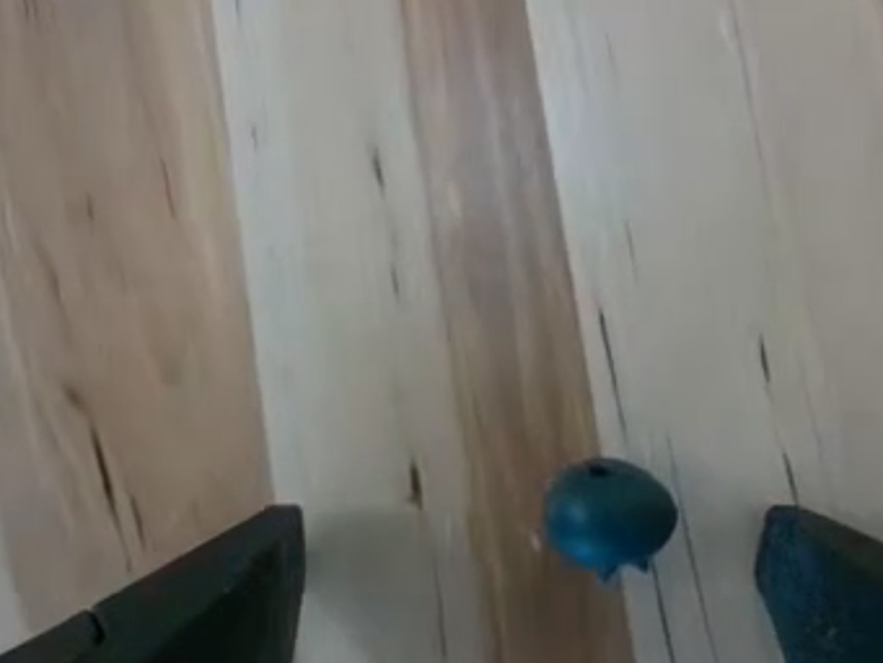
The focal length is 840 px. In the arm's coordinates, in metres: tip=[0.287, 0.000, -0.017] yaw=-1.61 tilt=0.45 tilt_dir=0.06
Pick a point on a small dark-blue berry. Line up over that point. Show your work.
Small dark-blue berry: at (609, 514)
Where the gripper would land: (555, 549)
Offset right in the picture ~ 0.007 m
Offset up in the picture ~ 0.004 m
Picture right, in the arm's axes = (cos(yaw), sin(yaw)) = (cos(-1.61), sin(-1.61)) = (-0.039, -0.999)
Picture up, in the arm's axes = (-sin(yaw), cos(yaw)) = (0.999, -0.039)
Move = offset right * picture right + offset up * picture up = 0.007 * (-0.039, -0.999) + 0.004 * (0.999, -0.039) = (0.004, -0.007) m
Goal = tip + move = (0.287, 0.000) + (0.004, -0.007) = (0.291, -0.007) m
Length of the move = sqrt(0.004**2 + (-0.007)**2) = 0.008 m
Lined up to begin with (within 0.02 m)? 0.008 < 0.02, so yes
